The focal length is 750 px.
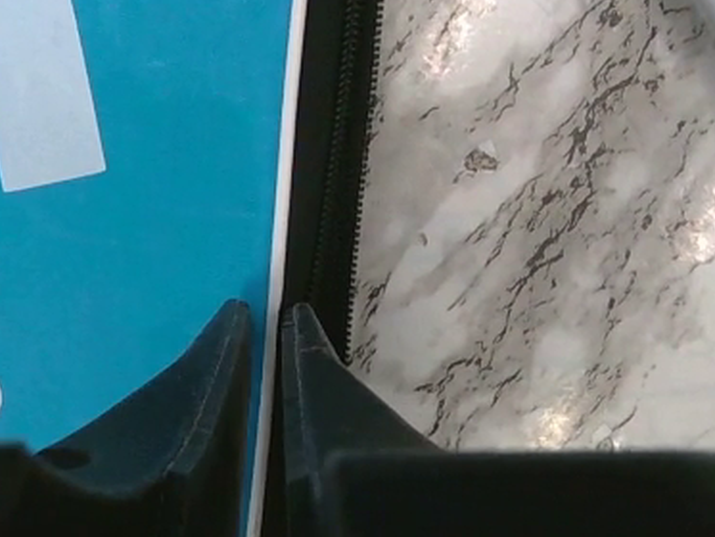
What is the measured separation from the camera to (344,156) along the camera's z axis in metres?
0.159

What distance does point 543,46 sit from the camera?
16.6 centimetres

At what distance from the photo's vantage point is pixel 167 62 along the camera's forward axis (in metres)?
0.154

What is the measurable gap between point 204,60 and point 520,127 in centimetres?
7.1

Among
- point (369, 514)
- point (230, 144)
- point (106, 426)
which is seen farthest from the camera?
point (230, 144)

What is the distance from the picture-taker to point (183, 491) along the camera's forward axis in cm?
7.7

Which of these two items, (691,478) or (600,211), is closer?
(691,478)

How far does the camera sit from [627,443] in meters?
0.174

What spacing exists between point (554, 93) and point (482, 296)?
0.048 metres

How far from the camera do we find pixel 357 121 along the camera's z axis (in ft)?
0.530

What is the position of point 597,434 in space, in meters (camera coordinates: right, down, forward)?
(0.053, 0.037, 0.174)

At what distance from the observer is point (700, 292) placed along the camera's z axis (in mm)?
169

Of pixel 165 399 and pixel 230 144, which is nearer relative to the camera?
pixel 165 399

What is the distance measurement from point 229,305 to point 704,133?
4.25 inches

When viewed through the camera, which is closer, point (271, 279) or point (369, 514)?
point (369, 514)

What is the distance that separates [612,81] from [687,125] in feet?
0.060

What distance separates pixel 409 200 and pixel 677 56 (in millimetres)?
65

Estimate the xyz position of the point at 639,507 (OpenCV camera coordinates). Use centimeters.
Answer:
(1.2, 1.0, 3.4)

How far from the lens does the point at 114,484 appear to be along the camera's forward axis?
0.217 feet

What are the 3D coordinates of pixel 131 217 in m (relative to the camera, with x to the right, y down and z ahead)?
(-0.049, -0.011, 0.159)

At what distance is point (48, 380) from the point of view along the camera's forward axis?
0.545 feet

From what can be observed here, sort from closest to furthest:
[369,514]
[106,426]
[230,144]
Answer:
[369,514], [106,426], [230,144]

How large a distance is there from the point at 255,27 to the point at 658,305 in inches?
4.15
